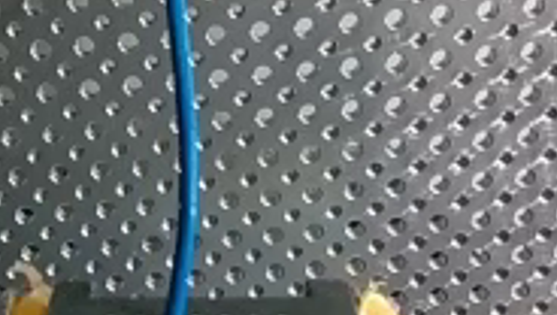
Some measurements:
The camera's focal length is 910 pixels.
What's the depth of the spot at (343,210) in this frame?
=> 44.6 cm
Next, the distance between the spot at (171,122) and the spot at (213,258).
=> 7.5 cm
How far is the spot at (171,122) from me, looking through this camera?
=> 42.4 cm
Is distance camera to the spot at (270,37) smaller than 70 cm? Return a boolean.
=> true
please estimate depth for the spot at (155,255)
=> 44.4 cm
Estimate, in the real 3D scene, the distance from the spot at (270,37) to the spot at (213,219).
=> 9.4 cm
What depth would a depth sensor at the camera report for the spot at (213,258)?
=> 45.2 cm
